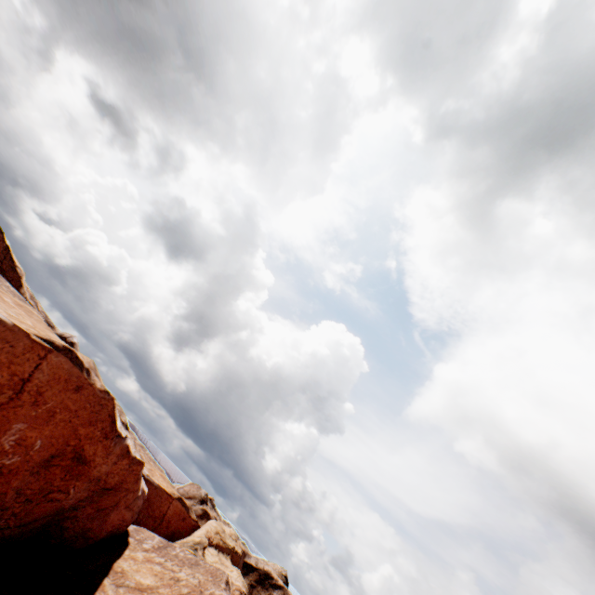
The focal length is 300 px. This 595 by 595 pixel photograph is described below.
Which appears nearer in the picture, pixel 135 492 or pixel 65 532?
pixel 65 532

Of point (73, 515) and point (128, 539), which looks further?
point (128, 539)

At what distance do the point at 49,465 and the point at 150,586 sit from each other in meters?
11.6

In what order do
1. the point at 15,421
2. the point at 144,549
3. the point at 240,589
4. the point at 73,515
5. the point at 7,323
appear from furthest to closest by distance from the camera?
the point at 240,589 → the point at 144,549 → the point at 73,515 → the point at 15,421 → the point at 7,323

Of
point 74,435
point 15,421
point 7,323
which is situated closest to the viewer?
point 7,323

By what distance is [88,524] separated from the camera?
20484 millimetres

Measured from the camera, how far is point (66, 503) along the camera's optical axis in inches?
682

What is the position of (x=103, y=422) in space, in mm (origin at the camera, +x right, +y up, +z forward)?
(-10400, -6709, 15961)

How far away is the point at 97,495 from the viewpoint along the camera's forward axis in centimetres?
1962

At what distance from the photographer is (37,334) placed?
39.9ft

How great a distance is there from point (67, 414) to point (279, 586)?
45.3 meters

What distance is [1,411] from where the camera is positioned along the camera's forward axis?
1162cm

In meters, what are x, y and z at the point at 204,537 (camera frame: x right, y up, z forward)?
(-10.62, -27.59, 34.16)

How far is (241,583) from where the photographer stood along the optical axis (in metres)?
32.7

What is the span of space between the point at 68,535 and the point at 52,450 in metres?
10.4

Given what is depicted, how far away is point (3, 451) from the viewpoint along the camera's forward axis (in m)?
12.3

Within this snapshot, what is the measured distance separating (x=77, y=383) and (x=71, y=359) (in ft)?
4.39

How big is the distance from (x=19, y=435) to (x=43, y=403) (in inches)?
60.5

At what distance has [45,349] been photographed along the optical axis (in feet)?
39.7

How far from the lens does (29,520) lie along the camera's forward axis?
1612cm

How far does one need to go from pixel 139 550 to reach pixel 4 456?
1607 centimetres

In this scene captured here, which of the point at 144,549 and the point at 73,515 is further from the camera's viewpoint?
the point at 144,549

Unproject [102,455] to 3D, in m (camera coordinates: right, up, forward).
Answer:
(-11.13, -9.00, 17.00)
